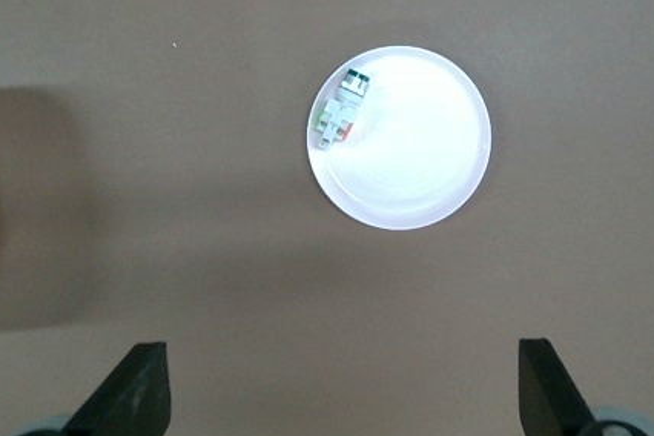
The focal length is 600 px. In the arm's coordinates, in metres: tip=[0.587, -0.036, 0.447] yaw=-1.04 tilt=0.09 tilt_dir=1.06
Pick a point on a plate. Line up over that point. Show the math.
Plate: at (412, 163)
Where the gripper would land: (388, 177)
Offset right in the picture: about 0.025 m
Offset up in the picture: about 0.014 m
Picture right, in the arm's axes = (cos(yaw), sin(yaw)) = (cos(-1.04), sin(-1.04)) = (0.506, -0.862)
Picture up, in the arm's axes = (-sin(yaw), cos(yaw)) = (0.862, 0.506)
Move = offset right * picture right + offset up * picture up = 0.025 * (0.506, -0.862) + 0.014 * (0.862, 0.506) = (0.025, -0.014) m
New position = tip + move = (0.587, -0.036) + (0.025, -0.014) = (0.612, -0.050) m
Length of the move = sqrt(0.025^2 + (-0.014)^2) = 0.029 m
Lined up before the move (within 0.02 m)? 0.029 >= 0.02, so no
